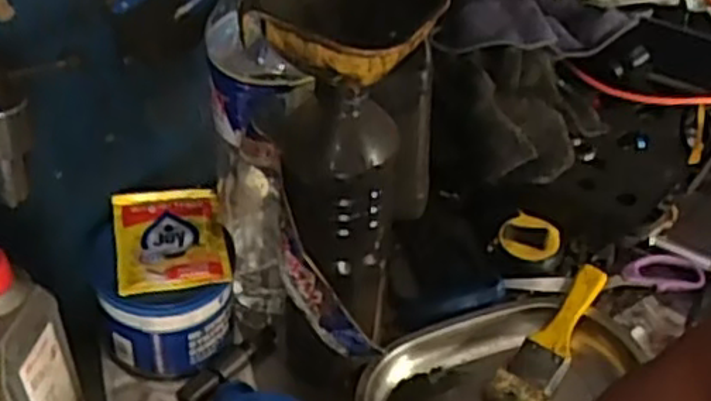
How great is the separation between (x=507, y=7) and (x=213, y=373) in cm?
41.3

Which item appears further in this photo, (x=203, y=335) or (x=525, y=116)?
(x=525, y=116)

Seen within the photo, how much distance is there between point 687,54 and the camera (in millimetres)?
817

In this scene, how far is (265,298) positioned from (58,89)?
23.8 centimetres

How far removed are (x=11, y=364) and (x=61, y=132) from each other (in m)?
0.16

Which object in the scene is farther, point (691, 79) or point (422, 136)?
point (691, 79)

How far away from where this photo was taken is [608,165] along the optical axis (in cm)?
76.1

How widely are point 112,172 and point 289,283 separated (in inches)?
6.92

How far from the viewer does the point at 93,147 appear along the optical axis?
0.61 meters

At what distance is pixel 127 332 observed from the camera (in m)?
0.61

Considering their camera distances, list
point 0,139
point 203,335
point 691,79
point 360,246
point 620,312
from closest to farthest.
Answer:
point 0,139, point 360,246, point 203,335, point 620,312, point 691,79

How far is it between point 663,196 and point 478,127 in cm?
16.8

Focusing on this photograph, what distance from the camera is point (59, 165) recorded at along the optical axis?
1.925 ft

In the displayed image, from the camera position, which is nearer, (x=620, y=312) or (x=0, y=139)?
(x=0, y=139)

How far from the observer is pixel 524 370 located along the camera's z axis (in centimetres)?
64.5

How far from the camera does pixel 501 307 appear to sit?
27.09 inches

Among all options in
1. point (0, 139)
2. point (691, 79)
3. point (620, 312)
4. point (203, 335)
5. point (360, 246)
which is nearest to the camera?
point (0, 139)

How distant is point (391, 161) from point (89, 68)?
0.21 m

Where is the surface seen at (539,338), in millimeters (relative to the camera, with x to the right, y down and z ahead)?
(142, 107, 658)

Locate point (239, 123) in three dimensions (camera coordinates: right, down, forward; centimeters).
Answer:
(-7.6, -5.0, 56.6)

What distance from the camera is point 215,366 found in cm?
65.4

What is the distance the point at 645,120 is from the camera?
794 millimetres

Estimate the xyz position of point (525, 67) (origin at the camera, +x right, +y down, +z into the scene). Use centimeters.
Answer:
(15.5, -12.1, 79.1)
